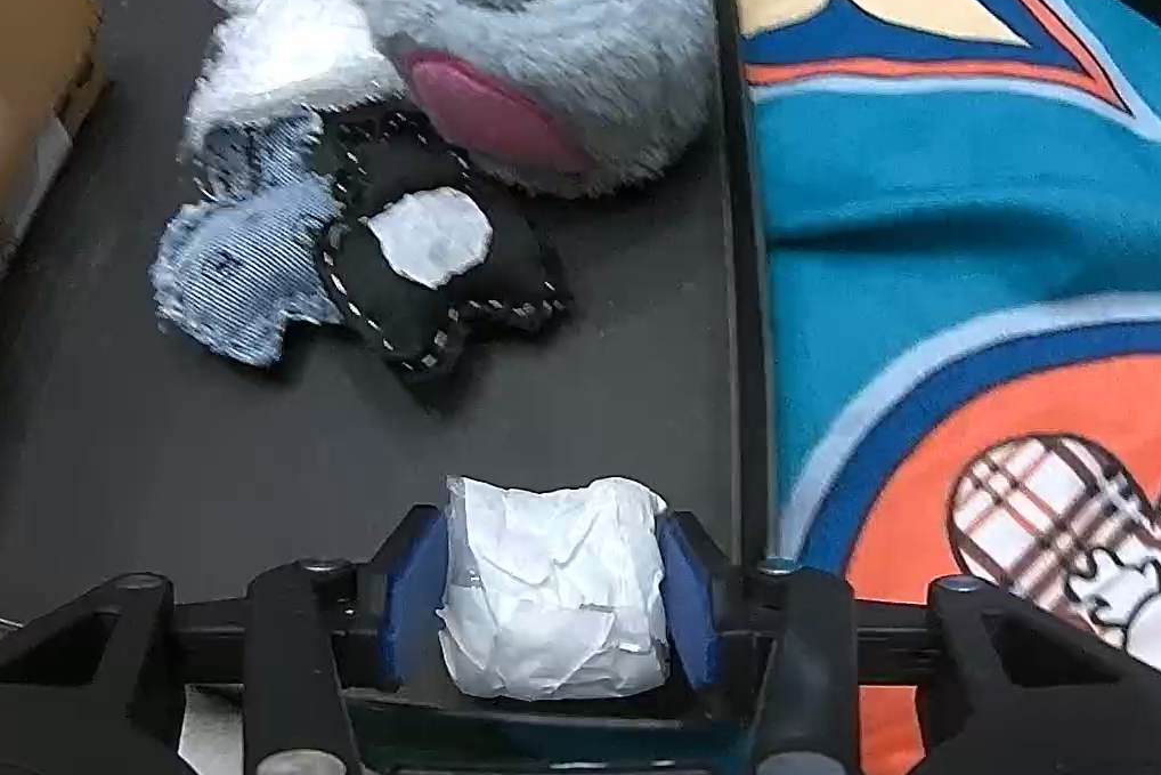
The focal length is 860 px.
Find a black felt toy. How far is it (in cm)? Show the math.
Pixel: (421, 266)
Edge pixels: (335, 304), (493, 185)
Apparent size = sqrt((493 - 335)^2 + (304 - 185)^2) = 198 px
True size: about 4.8 cm
Distance = focal length * true size / apparent size = 860 * 4.8 / 198 = 20.8 cm
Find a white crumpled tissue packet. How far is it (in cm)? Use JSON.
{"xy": [553, 597], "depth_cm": 12.2}
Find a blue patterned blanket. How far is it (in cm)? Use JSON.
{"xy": [1041, 186], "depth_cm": 19.2}
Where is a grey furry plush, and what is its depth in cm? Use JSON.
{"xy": [541, 16], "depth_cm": 18.6}
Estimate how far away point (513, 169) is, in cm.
21.0
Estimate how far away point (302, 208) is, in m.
0.21
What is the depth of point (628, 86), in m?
0.19
